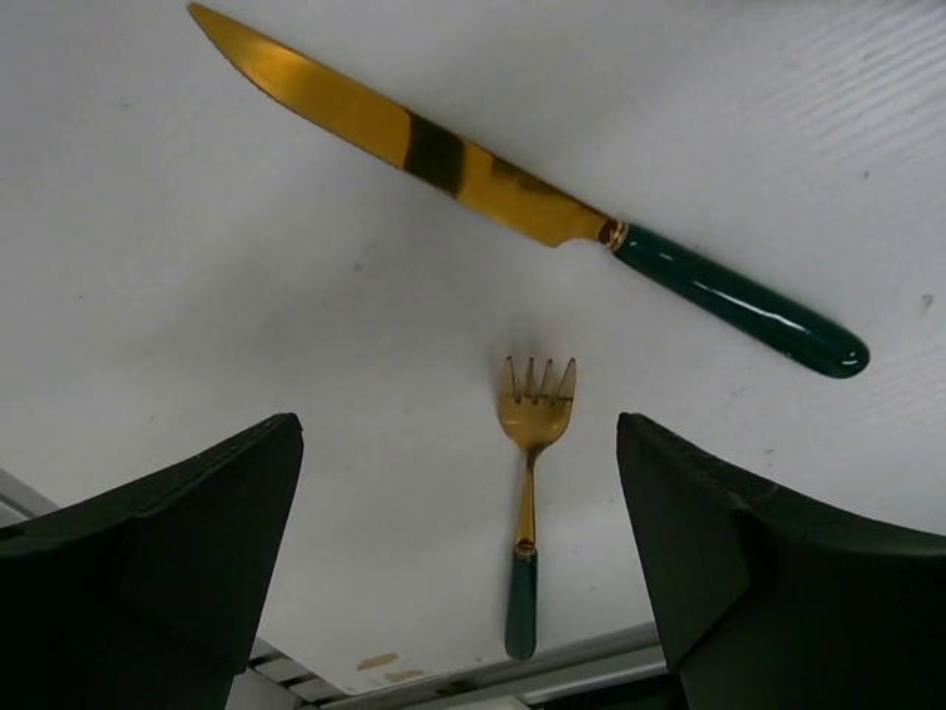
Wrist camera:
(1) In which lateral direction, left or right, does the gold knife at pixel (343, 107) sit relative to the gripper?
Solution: left
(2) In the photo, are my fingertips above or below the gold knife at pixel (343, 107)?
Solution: The fingertips appear below the gold knife at pixel (343, 107) in the photo.
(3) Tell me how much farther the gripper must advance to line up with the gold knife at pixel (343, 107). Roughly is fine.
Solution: Something like 2 in.
